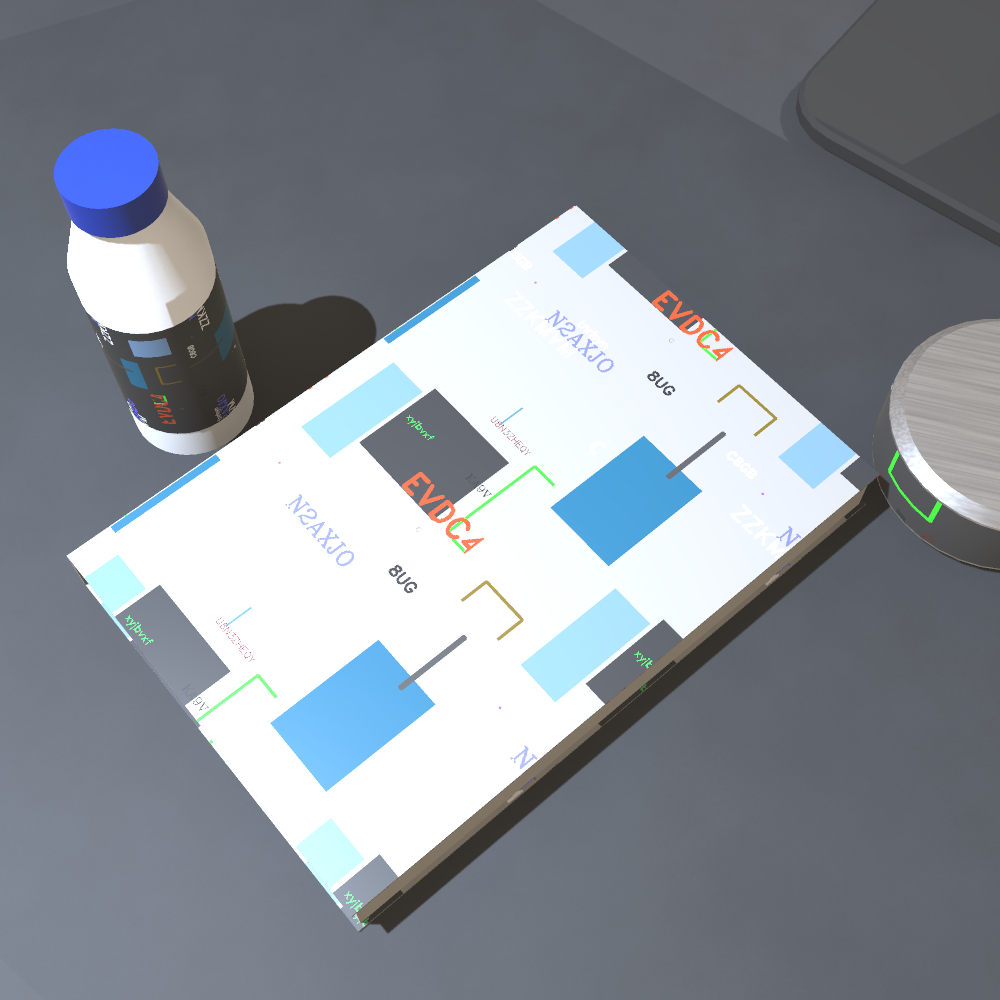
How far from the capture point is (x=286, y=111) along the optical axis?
58.9 cm

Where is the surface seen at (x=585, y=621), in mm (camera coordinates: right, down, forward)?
(27, 39, 456)

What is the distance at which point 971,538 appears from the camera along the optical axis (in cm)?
47.0

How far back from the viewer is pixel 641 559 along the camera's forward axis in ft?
1.53

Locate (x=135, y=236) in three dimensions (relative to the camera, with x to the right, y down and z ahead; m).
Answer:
(-0.107, -0.077, 0.418)

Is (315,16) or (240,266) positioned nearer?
(240,266)

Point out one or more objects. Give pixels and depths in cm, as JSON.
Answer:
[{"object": "bottle", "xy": [152, 294], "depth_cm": 43.2}]

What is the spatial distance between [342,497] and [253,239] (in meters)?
0.14

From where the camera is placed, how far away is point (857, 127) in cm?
56.9

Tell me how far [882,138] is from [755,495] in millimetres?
181

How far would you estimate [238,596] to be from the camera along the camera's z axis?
46.1 cm

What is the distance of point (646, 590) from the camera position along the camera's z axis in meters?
0.46

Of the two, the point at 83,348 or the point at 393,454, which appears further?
the point at 83,348

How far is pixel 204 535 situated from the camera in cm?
47.1

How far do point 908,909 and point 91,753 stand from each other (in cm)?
26.1

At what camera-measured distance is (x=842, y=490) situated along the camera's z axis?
0.48m

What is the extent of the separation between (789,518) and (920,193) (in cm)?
16.7

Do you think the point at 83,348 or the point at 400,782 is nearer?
the point at 400,782
